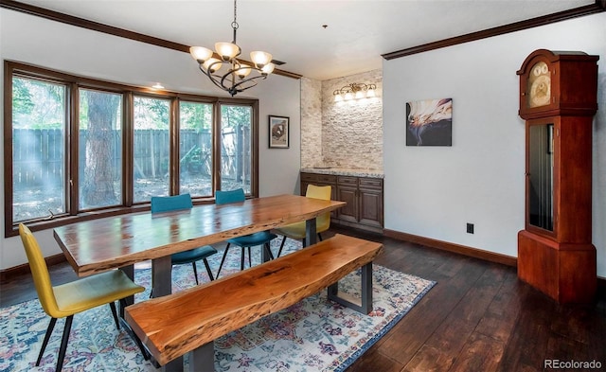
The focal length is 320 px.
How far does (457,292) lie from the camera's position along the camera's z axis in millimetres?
3033

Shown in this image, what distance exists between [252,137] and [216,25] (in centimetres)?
213

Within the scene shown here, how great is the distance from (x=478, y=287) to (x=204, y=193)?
3.93 meters

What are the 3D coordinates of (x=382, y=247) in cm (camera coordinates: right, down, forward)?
(68, 53, 276)

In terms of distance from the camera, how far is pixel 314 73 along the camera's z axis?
19.2 feet

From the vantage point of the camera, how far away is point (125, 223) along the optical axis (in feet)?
8.14

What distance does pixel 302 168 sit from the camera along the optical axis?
6.18m

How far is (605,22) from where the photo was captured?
3076mm

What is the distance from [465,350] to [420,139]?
116 inches

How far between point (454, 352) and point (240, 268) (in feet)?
7.23

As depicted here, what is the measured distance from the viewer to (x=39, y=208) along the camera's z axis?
368cm

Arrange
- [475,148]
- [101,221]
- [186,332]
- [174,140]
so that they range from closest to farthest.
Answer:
[186,332]
[101,221]
[475,148]
[174,140]

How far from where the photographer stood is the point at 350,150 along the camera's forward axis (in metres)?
6.06

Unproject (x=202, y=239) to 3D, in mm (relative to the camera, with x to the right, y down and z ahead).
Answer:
(-658, 346, 2104)

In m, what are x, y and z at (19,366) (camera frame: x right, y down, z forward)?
(-1.73, 1.11, 1.97)

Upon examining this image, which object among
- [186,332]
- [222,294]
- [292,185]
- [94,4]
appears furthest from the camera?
[292,185]

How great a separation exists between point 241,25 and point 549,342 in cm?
402

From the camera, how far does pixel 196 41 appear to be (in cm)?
422

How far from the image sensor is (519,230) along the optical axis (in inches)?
144

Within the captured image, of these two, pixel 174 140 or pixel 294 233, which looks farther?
pixel 174 140

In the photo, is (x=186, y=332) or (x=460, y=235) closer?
(x=186, y=332)

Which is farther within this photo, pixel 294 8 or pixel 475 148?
pixel 475 148

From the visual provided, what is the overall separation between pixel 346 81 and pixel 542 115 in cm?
358
